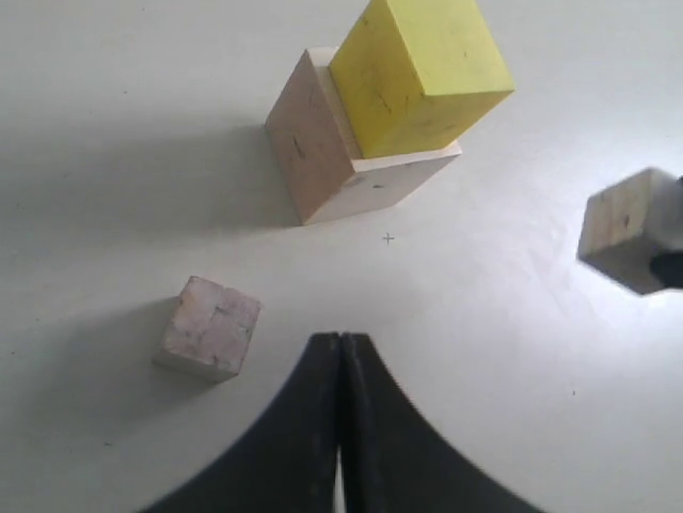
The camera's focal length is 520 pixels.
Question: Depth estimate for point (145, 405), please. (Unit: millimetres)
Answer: 268 mm

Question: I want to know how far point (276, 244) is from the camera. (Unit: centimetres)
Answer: 33.1 cm

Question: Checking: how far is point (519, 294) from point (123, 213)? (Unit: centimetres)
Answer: 28.4 cm

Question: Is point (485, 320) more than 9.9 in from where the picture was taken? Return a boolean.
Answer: true

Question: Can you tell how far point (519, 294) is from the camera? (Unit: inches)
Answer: 15.8 in

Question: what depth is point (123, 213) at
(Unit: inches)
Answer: 11.7 in

